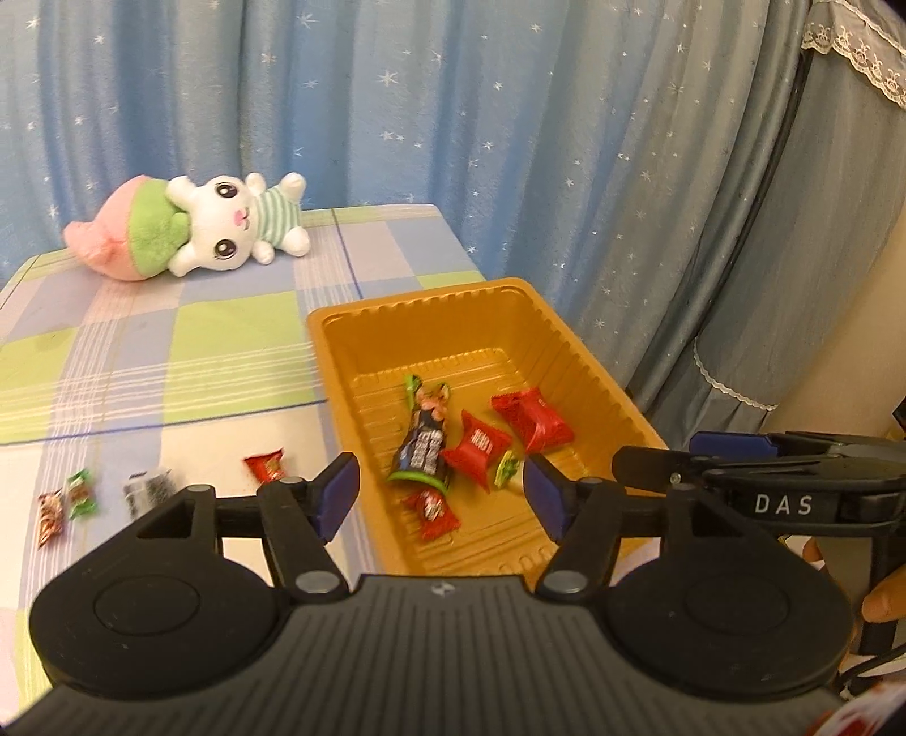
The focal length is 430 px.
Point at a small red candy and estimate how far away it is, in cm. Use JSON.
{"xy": [432, 509], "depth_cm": 28.1}
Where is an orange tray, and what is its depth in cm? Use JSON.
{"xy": [488, 338], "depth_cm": 42.7}
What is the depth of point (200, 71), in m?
0.437
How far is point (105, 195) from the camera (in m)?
0.546
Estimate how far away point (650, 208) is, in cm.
99.4
